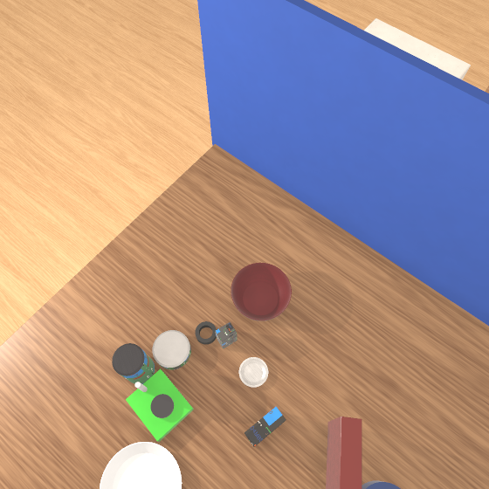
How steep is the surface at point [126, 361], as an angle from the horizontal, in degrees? Roughly 0°.
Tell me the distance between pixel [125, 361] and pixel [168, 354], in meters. Roughly 0.12 m.
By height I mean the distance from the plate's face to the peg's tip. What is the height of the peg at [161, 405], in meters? Roughly 0.01 m.
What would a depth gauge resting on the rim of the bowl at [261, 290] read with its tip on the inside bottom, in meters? Roughly 0.06 m.
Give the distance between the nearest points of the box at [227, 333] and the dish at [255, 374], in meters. Roughly 0.05 m.
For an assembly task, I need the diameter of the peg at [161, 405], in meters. Roughly 0.05 m.
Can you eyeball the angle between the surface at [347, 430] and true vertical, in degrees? Roughly 90°.
